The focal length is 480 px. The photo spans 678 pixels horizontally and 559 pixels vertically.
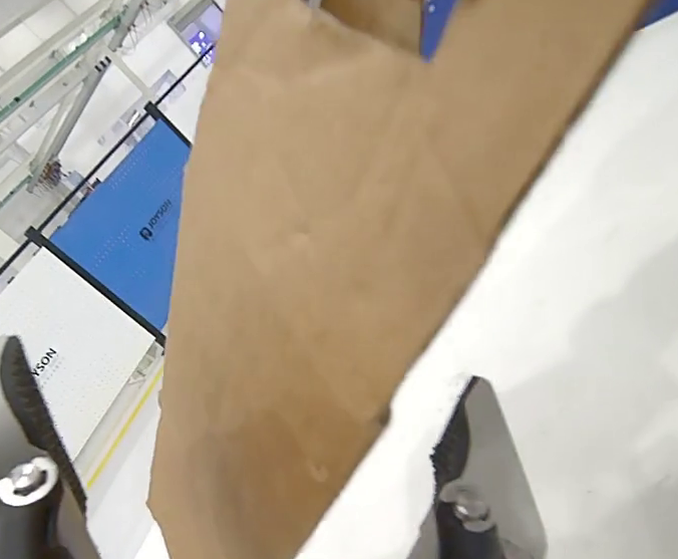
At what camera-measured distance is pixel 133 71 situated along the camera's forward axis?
5967 millimetres

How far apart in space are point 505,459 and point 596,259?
289 millimetres

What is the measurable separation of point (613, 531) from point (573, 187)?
0.940ft

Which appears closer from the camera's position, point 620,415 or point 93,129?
point 620,415

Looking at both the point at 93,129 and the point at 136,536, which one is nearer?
the point at 136,536

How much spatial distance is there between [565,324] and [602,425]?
0.083m

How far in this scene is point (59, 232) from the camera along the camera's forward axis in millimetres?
2769

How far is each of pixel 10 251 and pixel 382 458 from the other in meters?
3.112

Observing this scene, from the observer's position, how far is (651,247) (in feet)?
1.101

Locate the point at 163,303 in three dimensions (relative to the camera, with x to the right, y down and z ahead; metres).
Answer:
(-1.166, 0.143, 3.130)

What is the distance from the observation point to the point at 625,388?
27.1 centimetres

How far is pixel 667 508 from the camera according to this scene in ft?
0.701

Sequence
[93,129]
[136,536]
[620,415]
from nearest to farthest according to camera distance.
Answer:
[620,415]
[136,536]
[93,129]

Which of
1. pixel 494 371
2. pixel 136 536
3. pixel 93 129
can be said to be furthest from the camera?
pixel 93 129

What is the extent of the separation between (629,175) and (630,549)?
0.919 ft

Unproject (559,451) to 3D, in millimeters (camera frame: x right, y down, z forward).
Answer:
(117, 90, 264)

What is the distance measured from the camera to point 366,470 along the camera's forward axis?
0.334m

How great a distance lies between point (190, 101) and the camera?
12.531 ft

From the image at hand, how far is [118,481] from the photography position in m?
2.113

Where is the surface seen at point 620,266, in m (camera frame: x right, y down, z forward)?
(0.175, -0.006, 0.339)

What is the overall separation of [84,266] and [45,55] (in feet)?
13.879

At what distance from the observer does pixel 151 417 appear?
7.927 ft
